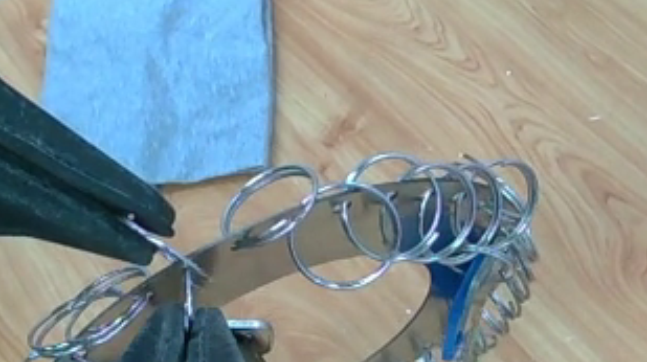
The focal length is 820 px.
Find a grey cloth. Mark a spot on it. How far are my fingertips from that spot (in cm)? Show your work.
Where the fingertips would meet: pixel (188, 328), depth ≈ 14.9 cm
Grey cloth: pixel (158, 68), depth ≈ 58.8 cm
Forward = object depth - fingertip depth = 58.8 - 14.9 = 43.9 cm
Right of the fingertips ≈ -4.1 cm
Down from the fingertips ≈ -13.0 cm
Straight-line distance = sqrt(forward^2 + right^2 + down^2) = sqrt(43.9^2 + (-4.1)^2 + (-13.0)^2) = 46.0 cm
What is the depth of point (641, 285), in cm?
45.8
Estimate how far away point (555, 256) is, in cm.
47.9
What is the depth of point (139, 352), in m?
0.118
